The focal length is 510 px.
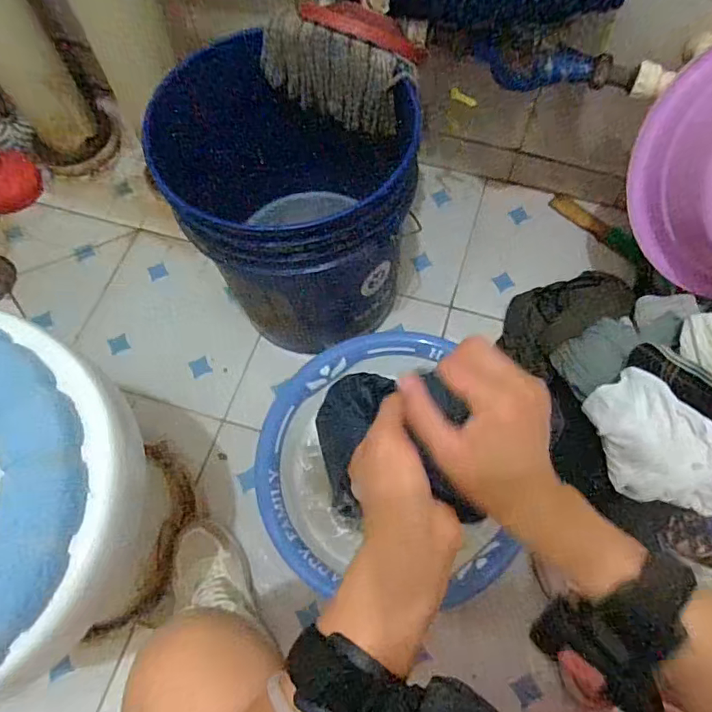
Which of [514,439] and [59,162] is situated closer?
[514,439]

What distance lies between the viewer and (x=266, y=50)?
2.110 feet

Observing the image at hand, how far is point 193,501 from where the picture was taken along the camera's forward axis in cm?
76.9

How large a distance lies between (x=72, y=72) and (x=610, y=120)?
3.079ft

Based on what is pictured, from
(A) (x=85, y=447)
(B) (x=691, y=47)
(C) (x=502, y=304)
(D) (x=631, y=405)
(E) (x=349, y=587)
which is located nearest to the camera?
(E) (x=349, y=587)

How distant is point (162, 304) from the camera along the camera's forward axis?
2.996 ft

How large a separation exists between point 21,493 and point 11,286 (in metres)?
0.688

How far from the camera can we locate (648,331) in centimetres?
69.9

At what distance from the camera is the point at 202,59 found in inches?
23.46

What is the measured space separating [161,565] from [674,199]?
32.49 inches

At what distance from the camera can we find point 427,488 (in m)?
0.290

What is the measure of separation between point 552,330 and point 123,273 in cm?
74.6

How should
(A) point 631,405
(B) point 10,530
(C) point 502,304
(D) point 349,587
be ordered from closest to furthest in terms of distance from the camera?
1. (D) point 349,587
2. (B) point 10,530
3. (A) point 631,405
4. (C) point 502,304

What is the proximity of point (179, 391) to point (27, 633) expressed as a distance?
0.495 metres

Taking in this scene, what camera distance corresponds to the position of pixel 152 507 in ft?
2.366

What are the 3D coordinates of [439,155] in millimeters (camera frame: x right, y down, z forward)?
(163, -389, 1000)

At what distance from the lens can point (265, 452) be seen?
68.0 cm

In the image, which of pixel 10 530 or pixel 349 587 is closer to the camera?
pixel 349 587

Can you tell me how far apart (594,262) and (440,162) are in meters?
0.350

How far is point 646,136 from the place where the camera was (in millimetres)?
651

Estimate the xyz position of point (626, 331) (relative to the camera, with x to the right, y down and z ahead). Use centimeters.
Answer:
(37.2, -3.3, 69.2)

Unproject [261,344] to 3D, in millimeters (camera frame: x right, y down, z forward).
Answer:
(-156, -19, 863)

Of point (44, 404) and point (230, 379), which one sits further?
point (230, 379)
